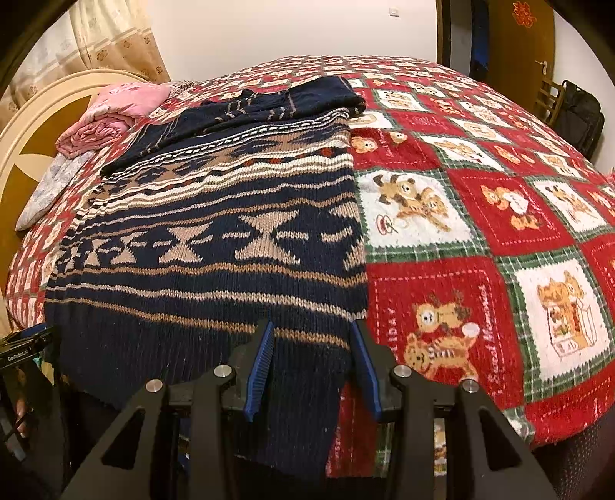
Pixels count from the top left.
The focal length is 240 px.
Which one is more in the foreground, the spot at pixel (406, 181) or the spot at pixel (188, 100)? Comparing how far the spot at pixel (406, 181) and the spot at pixel (188, 100) are from the camera, the nearer is the spot at pixel (406, 181).
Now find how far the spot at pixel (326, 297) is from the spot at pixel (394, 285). In the real scene, the spot at pixel (394, 285) and the spot at pixel (326, 297) are separated by 3.9 cm, point to point.
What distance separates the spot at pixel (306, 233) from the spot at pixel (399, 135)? distance from the spot at pixel (306, 233) to the spot at pixel (399, 135) is roughly 15.7 cm
